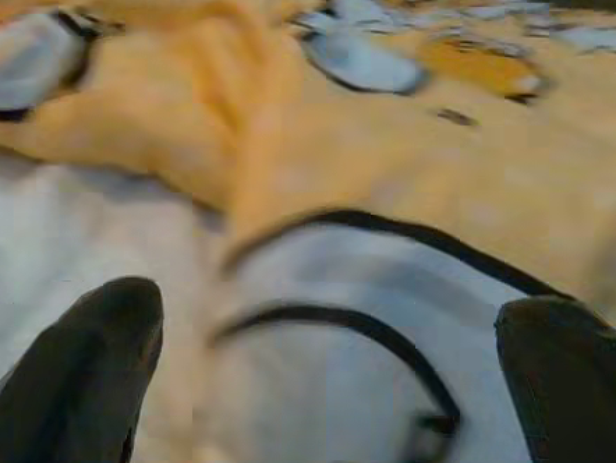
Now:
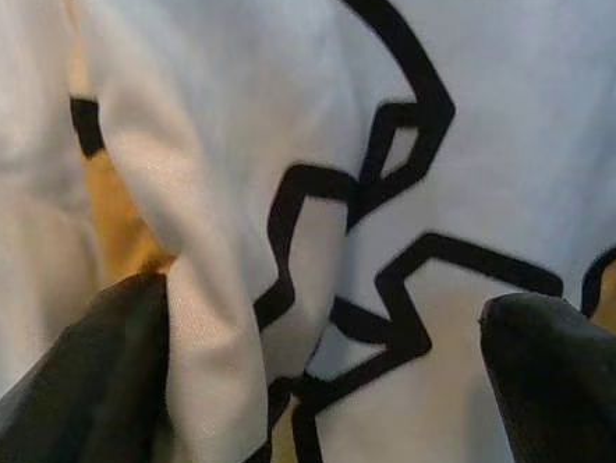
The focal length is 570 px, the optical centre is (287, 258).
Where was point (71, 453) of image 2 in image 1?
on the gripper
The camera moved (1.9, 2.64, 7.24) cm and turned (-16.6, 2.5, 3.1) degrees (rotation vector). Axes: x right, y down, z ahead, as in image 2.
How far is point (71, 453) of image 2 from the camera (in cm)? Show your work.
Same point in image 1: it moves with the camera, so can't triangulate
Depth by eye: about 6.1 cm
